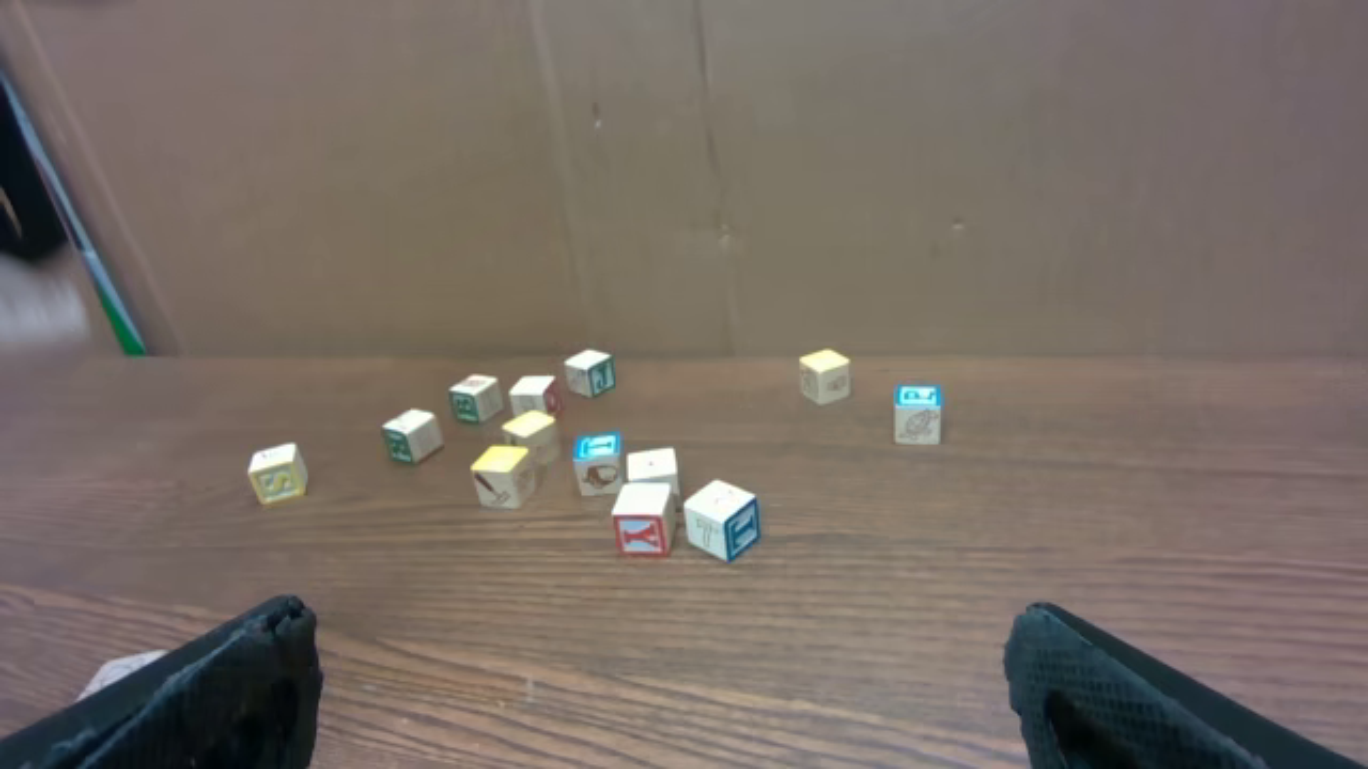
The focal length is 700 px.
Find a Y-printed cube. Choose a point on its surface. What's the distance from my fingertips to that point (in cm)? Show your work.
Where the fingertips would meet: at (676, 636), depth ≈ 9.5 cm
Y-printed cube: at (723, 505), depth ≈ 38.7 cm
Forward = object depth - fingertip depth = 38.7 - 9.5 = 29.2 cm
Right of the fingertips ≈ 2.5 cm
Down from the fingertips ≈ 3.4 cm
Distance = √(forward² + right² + down²) = √(29.2² + 2.5² + 3.4²) = 29.5 cm
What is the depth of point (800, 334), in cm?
62.8
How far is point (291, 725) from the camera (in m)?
0.085
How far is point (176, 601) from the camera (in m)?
0.419
